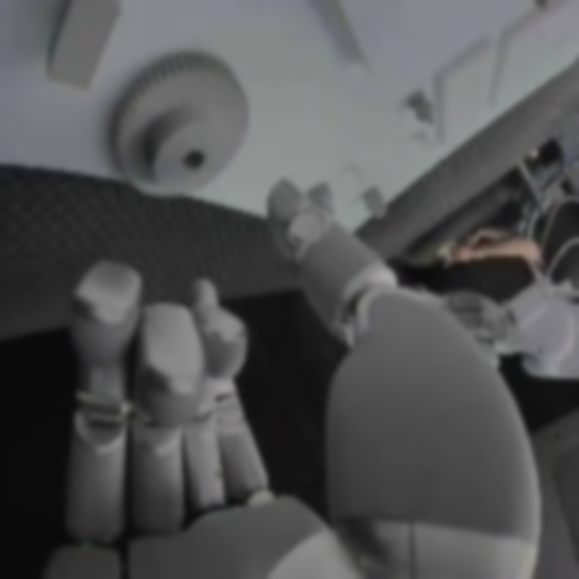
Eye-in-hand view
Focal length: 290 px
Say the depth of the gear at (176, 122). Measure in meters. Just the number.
0.097
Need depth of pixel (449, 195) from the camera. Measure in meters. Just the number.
0.516
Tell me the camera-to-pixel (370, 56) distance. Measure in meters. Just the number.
0.132
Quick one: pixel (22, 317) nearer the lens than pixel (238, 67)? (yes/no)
No.
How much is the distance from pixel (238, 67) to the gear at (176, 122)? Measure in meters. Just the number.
0.037
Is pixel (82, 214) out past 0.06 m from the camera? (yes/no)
Yes.
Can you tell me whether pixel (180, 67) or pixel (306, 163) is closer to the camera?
pixel (180, 67)
